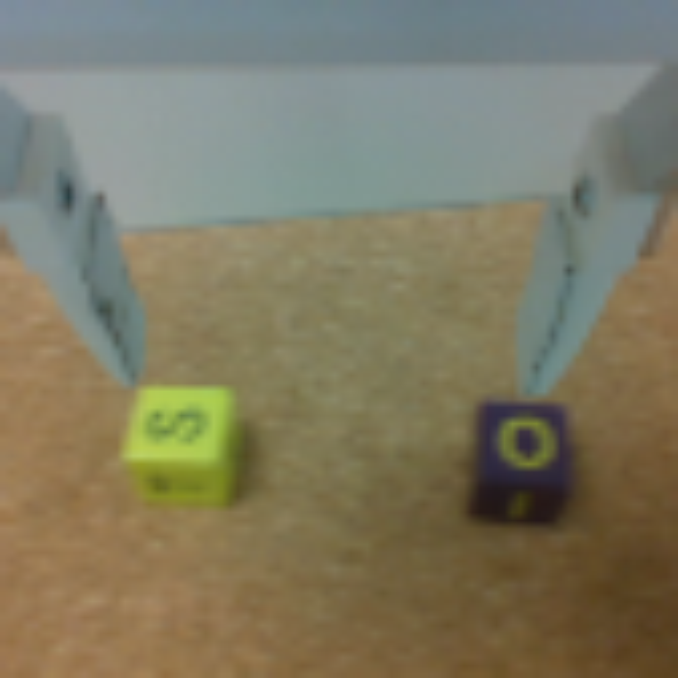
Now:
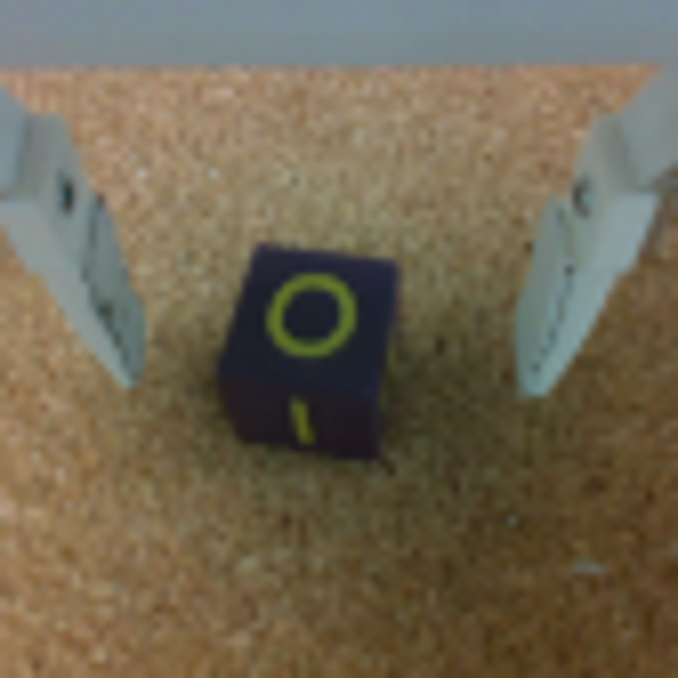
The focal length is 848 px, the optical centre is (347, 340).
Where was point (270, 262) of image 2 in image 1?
[495, 411]
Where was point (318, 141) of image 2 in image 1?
[469, 319]
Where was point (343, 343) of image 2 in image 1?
[551, 457]
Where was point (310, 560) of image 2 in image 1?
[534, 587]
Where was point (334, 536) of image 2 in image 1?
[545, 572]
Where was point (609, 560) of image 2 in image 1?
out of view
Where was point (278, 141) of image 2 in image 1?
[443, 320]
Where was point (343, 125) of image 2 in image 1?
[482, 307]
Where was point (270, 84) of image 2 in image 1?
[428, 281]
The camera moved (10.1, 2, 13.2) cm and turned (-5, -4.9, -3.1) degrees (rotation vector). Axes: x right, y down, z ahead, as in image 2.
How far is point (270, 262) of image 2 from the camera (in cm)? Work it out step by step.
Match in image 1: (495, 411)
Lens distortion: small
Without the rotation = (495, 411) rotated by (5, 4.9, 3.1) degrees = (568, 347)
Shift in x = 568 − 270 = 298 px
Pixels from centre = 568 − 347 = 221 px
Depth = (focal length × move right − pixels from centre × move ahead) / shift = (848 × 10.1 − 221 × 13.2) / 298 = (8564.8 − 2917.2) / 298 = 5647.6 / 298 = 19.0 cm
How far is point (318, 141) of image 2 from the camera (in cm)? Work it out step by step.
Match in image 1: (469, 319)
Lens distortion: small
Without the rotation = (469, 319) rotated by (5, 4.9, 3.1) degrees = (548, 252)
Shift in x = 548 − 318 = 230 px
Pixels from centre = 548 − 347 = 201 px
Depth = (focal length × move right − pixels from centre × move ahead) / shift = (848 × 10.1 − 201 × 13.2) / 230 = (8564.8 − 2653.2) / 230 = 5911.6 / 230 = 25.7 cm
